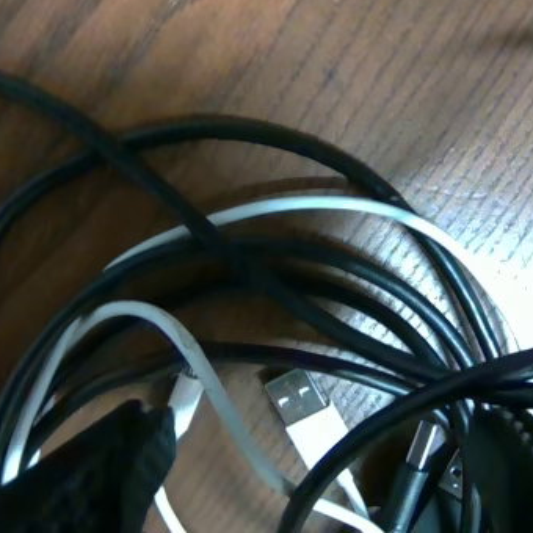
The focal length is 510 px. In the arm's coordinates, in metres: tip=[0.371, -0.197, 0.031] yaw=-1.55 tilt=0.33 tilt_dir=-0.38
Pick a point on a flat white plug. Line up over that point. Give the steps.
Flat white plug: pixel (293, 400)
Where the gripper would land: (301, 371)
Offset right in the image: about -0.001 m
Offset up in the image: about -0.011 m
Image right, in the arm's axes = (cos(yaw), sin(yaw)) = (cos(-1.55), sin(-1.55)) = (0.021, -1.000)
Image up, in the arm's axes = (-sin(yaw), cos(yaw)) = (1.000, 0.021)
Move = offset right * image right + offset up * image up = -0.001 * (0.021, -1.000) + (-0.011) * (1.000, 0.021) = (-0.011, 0.001) m
New position = tip + move = (0.371, -0.197) + (-0.011, 0.001) = (0.360, -0.196) m
Length of the move = sqrt((-0.011)^2 + 0.001^2) = 0.011 m
Lined up already (within 0.02 m)? 0.011 < 0.02, so yes
